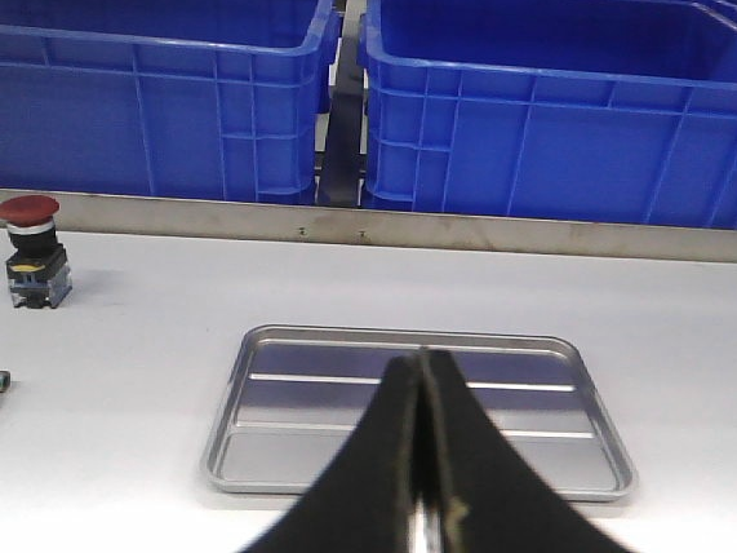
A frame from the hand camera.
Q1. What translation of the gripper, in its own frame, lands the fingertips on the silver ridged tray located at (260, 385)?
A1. Left 10.0 cm / down 16.7 cm / forward 24.8 cm.

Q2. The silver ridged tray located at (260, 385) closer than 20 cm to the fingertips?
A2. No.

